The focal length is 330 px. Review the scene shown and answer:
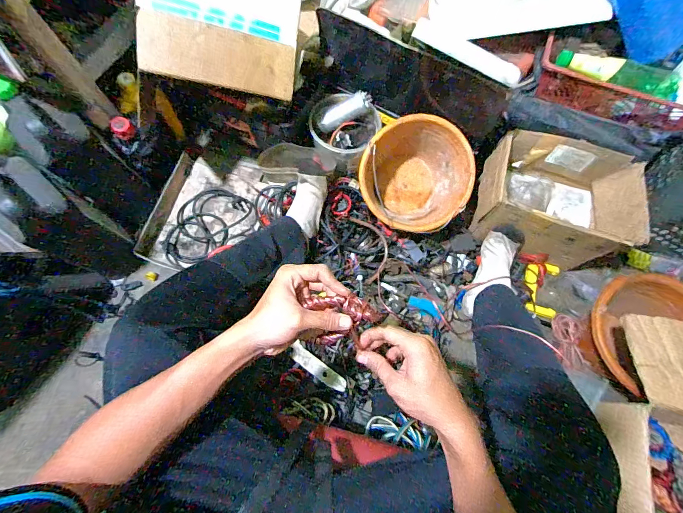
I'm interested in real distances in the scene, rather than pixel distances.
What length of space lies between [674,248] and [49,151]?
4.318ft

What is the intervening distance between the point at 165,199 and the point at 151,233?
9.5 centimetres

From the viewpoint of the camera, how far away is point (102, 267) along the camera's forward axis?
78.4 centimetres

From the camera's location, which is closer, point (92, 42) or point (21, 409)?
point (92, 42)

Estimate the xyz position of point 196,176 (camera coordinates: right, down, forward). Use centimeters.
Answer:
(-39.7, -21.8, 90.5)

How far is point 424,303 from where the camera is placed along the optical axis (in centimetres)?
76.6

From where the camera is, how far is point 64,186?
65.4 cm

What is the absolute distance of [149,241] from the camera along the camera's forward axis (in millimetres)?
834

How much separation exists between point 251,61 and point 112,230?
501 mm

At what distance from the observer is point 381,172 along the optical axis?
32.45 inches

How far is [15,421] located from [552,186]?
135.9 cm

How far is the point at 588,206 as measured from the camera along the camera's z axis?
2.687 ft

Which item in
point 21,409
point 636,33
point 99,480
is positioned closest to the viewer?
point 99,480

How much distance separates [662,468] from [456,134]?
2.661ft

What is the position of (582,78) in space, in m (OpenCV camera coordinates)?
(0.494, -0.364, 0.677)

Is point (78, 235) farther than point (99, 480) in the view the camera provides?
Yes

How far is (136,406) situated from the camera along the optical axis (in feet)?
1.127

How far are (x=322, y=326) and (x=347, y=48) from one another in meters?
0.656

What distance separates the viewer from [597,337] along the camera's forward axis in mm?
663

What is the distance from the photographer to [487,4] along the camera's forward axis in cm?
71.0

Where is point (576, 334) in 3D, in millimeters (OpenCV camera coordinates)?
(541, 180, 758)

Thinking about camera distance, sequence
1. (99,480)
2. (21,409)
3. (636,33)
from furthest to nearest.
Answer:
(21,409) → (636,33) → (99,480)

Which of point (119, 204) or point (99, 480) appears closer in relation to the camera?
point (99, 480)
